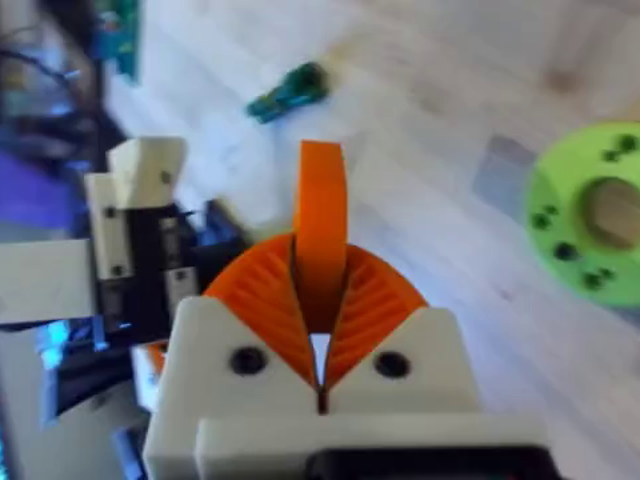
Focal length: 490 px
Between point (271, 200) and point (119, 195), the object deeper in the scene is point (271, 200).
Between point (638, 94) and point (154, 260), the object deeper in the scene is point (154, 260).
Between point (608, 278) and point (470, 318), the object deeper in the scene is point (470, 318).
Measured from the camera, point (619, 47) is 238 millimetres away.
